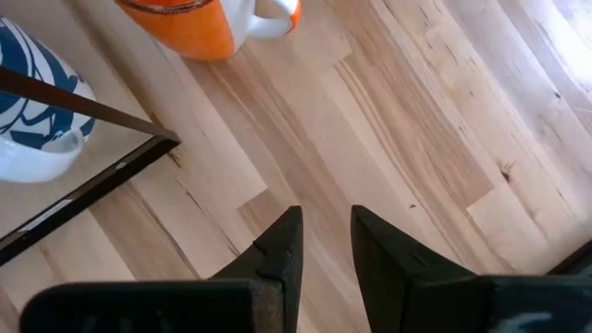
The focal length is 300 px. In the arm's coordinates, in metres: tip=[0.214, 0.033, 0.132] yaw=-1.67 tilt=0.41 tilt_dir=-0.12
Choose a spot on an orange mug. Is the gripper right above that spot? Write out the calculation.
Orange mug: at (204, 28)
Going straight down, the gripper lands at: (313, 199)
Error right in the image ≈ -0.068 m
Error up in the image ≈ 0.104 m
Image right, in the arm's axes = (cos(yaw), sin(yaw)) = (cos(-1.67), sin(-1.67)) = (-0.099, -0.995)
Image up, in the arm's axes = (-sin(yaw), cos(yaw)) = (0.995, -0.099)
Move = error right * image right + error up * image up = -0.068 * (-0.099, -0.995) + 0.104 * (0.995, -0.099) = (0.110, 0.057) m
New position = tip + move = (0.214, 0.033) + (0.110, 0.057) = (0.324, 0.090) m
Distance to move = sqrt(0.110^2 + 0.057^2) = 0.124 m
Lined up (within 0.02 m)? 0.124 >= 0.02, so no
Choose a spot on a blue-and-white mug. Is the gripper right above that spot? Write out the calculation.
Blue-and-white mug: at (43, 129)
Going straight down, the gripper lands at: (313, 199)
Error right in the image ≈ -0.145 m
Error up in the image ≈ 0.041 m
Image right, in the arm's axes = (cos(yaw), sin(yaw)) = (cos(-1.67), sin(-1.67)) = (-0.099, -0.995)
Image up, in the arm's axes = (-sin(yaw), cos(yaw)) = (0.995, -0.099)
Move = error right * image right + error up * image up = -0.145 * (-0.099, -0.995) + 0.041 * (0.995, -0.099) = (0.055, 0.140) m
New position = tip + move = (0.214, 0.033) + (0.055, 0.140) = (0.269, 0.173) m
Distance to move = sqrt(0.055^2 + 0.140^2) = 0.150 m
Lined up (within 0.02 m)? 0.150 >= 0.02, so no
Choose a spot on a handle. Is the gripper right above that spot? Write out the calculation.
Handle: at (265, 28)
Going straight down, the gripper lands at: (313, 199)
Error right in the image ≈ -0.037 m
Error up in the image ≈ 0.125 m
Image right, in the arm's axes = (cos(yaw), sin(yaw)) = (cos(-1.67), sin(-1.67)) = (-0.099, -0.995)
Image up, in the arm's axes = (-sin(yaw), cos(yaw)) = (0.995, -0.099)
Move = error right * image right + error up * image up = -0.037 * (-0.099, -0.995) + 0.125 * (0.995, -0.099) = (0.128, 0.024) m
New position = tip + move = (0.214, 0.033) + (0.128, 0.024) = (0.342, 0.057) m
Distance to move = sqrt(0.128^2 + 0.024^2) = 0.130 m
Lined up (within 0.02 m)? 0.130 >= 0.02, so no
